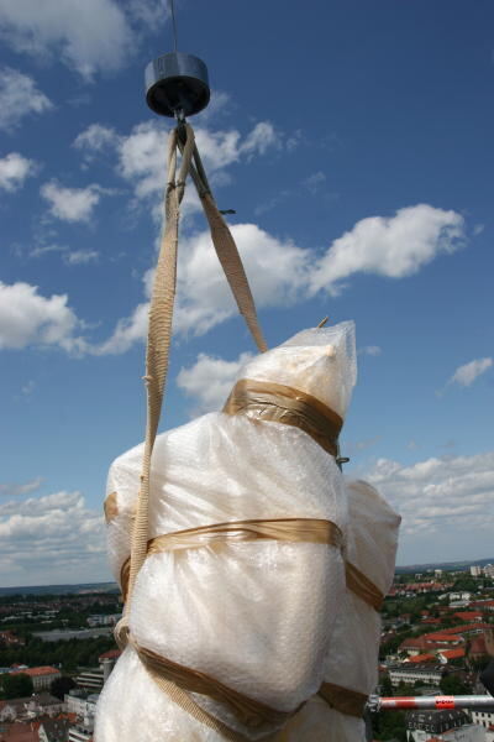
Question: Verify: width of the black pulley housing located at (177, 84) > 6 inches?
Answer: yes

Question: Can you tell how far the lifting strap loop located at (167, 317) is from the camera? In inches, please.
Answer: The camera is 146.0 inches from the lifting strap loop located at (167, 317).

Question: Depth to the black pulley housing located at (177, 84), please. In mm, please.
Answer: Its depth is about 4121 millimetres.

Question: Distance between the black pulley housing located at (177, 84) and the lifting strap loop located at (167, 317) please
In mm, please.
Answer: It's about 1014 millimetres.

